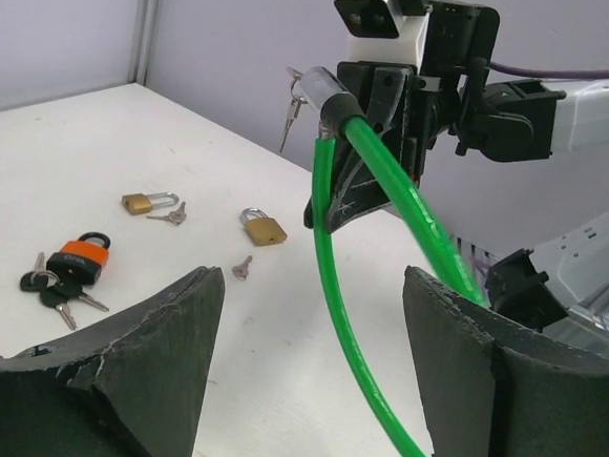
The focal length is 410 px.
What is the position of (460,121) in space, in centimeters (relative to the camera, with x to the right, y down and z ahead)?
(14.0, -9.6, 36.5)

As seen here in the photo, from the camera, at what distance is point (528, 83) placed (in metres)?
0.370

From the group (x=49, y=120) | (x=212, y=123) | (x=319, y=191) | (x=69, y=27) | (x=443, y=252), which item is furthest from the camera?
(x=212, y=123)

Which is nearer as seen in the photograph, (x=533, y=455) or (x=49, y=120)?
(x=533, y=455)

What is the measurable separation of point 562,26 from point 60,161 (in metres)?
0.743

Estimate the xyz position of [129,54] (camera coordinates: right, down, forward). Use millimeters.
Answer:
(-350, -349, 822)

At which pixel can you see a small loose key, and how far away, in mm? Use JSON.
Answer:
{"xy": [243, 269], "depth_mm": 508}

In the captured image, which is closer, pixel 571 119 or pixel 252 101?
pixel 571 119

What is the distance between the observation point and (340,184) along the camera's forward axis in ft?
0.926

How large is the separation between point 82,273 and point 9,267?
69mm

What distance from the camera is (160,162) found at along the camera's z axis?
2.075 feet

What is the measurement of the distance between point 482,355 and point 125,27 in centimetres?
88.9

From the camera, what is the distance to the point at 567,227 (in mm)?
733

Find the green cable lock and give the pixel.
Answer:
(337, 317)

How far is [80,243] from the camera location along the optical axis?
0.425m

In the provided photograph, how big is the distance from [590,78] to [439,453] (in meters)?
0.403

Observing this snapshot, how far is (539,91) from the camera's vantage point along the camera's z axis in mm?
363

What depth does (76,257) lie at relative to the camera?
0.402 meters

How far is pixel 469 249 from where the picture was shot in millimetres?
782
